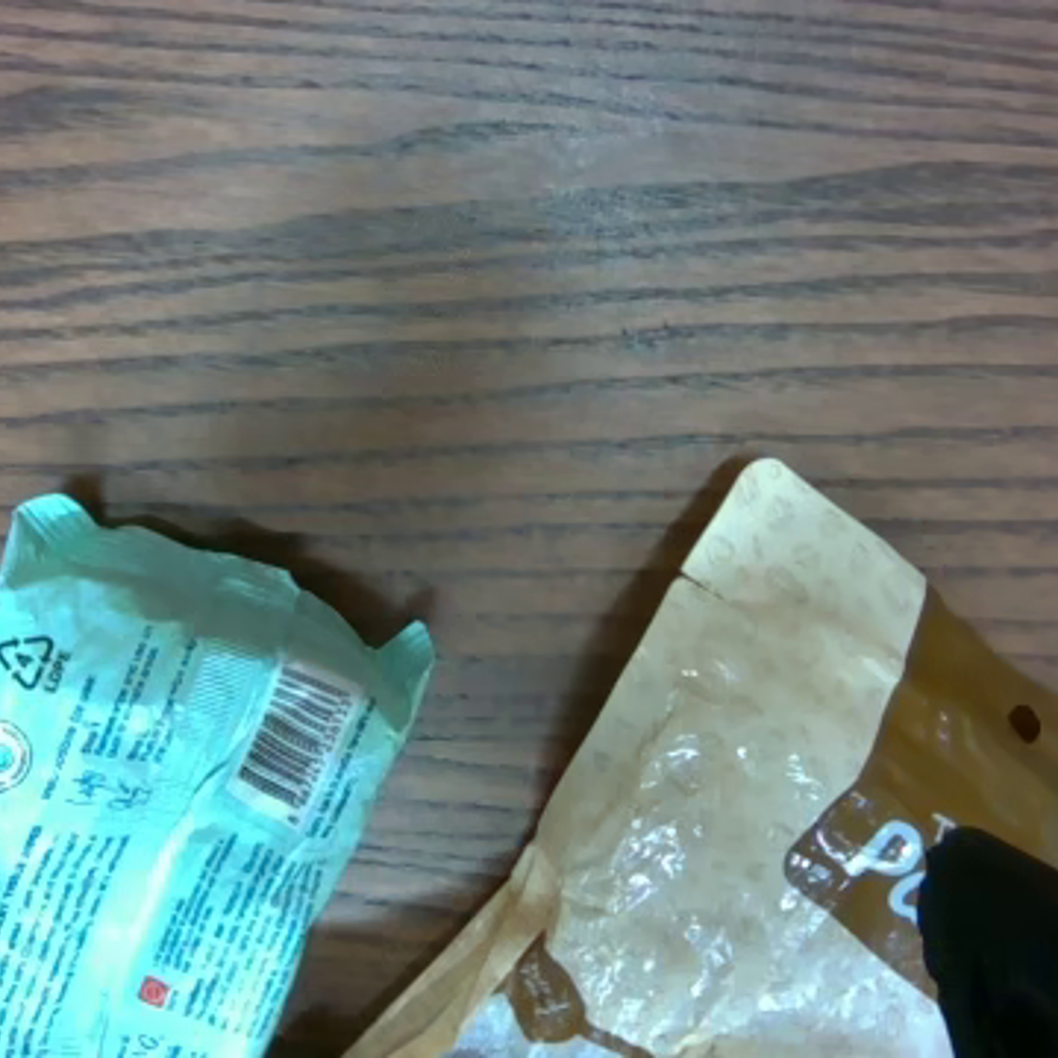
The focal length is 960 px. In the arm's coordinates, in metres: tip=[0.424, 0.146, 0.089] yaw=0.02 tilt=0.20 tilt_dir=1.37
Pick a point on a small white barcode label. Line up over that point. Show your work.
Small white barcode label: at (315, 700)
Going straight down, the gripper lands at: (447, 594)
Gap right in the image ~ -0.023 m
Gap up in the image ~ -0.014 m
Image right, in the arm's axes = (cos(yaw), sin(yaw)) = (cos(0.02), sin(0.02)) = (1.000, 0.020)
Image up, in the arm's axes = (-sin(yaw), cos(yaw)) = (-0.020, 1.000)
Move = gap right * image right + gap up * image up = -0.023 * (1.000, 0.020) + (-0.014) * (-0.020, 1.000) = (-0.023, -0.014) m
New position = tip + move = (0.424, 0.146) + (-0.023, -0.014) = (0.401, 0.132) m
Distance to move = sqrt((-0.023)**2 + (-0.014)**2) = 0.027 m
Already lined up (within 0.02 m)? 0.027 >= 0.02, so no
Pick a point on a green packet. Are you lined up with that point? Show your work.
Green packet: at (192, 709)
Going straight down, the gripper lands at: (447, 594)
Gap right in the image ~ -0.044 m
Gap up in the image ~ -0.015 m
Image right, in the arm's axes = (cos(yaw), sin(yaw)) = (cos(0.02), sin(0.02)) = (1.000, 0.020)
Image up, in the arm's axes = (-sin(yaw), cos(yaw)) = (-0.020, 1.000)
Move = gap right * image right + gap up * image up = -0.044 * (1.000, 0.020) + (-0.015) * (-0.020, 1.000) = (-0.044, -0.016) m
New position = tip + move = (0.424, 0.146) + (-0.044, -0.016) = (0.380, 0.130) m
Distance to move = sqrt((-0.044)**2 + (-0.016)**2) = 0.047 m
Lined up (within 0.02 m)? 0.047 >= 0.02, so no
